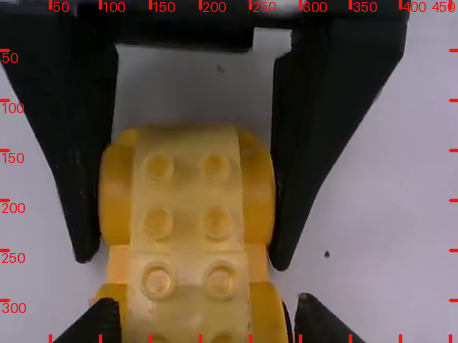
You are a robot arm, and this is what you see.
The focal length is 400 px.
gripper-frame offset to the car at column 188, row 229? left 0.5 cm; up 1.0 cm; forward 2.2 cm
